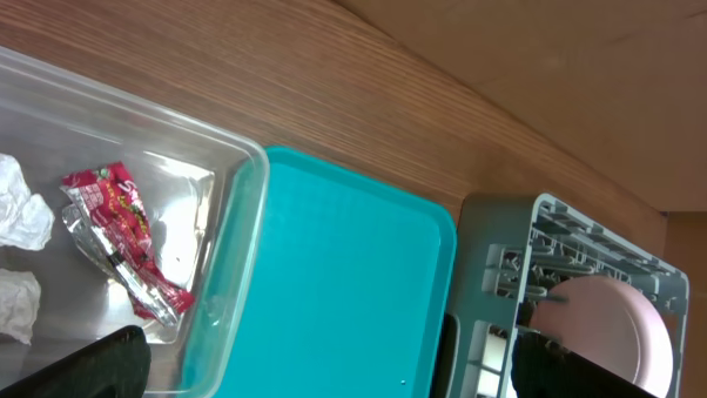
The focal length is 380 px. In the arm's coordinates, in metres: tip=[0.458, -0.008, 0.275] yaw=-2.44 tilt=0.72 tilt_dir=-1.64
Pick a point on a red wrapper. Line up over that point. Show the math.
Red wrapper: pixel (102, 187)
Where the gripper would land: (164, 258)
Gap right in the picture ≈ -0.048 m
Gap up in the picture ≈ 0.058 m
Picture right, in the arm's axes = (cos(yaw), sin(yaw)) = (cos(-2.44), sin(-2.44)) = (-0.764, -0.645)
Picture up, in the arm's axes = (-sin(yaw), cos(yaw)) = (0.645, -0.764)
Move = gap right × picture right + gap up × picture up = -0.048 × (-0.764, -0.645) + 0.058 × (0.645, -0.764) = (0.074, -0.013) m
Goal = tip + move = (0.458, -0.008) + (0.074, -0.013) = (0.532, -0.021) m
Length of the move = √(0.074² + (-0.013)²) = 0.075 m
Lined up already (within 0.02 m)? 0.075 ≥ 0.02, so no
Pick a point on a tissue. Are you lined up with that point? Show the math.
Tissue: pixel (4, 216)
Where the gripper would land: (164, 258)
Gap right in the picture ≈ -0.107 m
Gap up in the picture ≈ 0.034 m
Picture right, in the arm's axes = (cos(yaw), sin(yaw)) = (cos(-2.44), sin(-2.44)) = (-0.764, -0.645)
Picture up, in the arm's axes = (-sin(yaw), cos(yaw)) = (0.645, -0.764)
Move = gap right × picture right + gap up × picture up = -0.107 × (-0.764, -0.645) + 0.034 × (0.645, -0.764) = (0.104, 0.043) m
Goal = tip + move = (0.458, -0.008) + (0.104, 0.043) = (0.562, 0.035) m
Length of the move = √(0.104² + 0.043²) = 0.113 m
Lined up (within 0.02 m)? 0.113 ≥ 0.02, so no
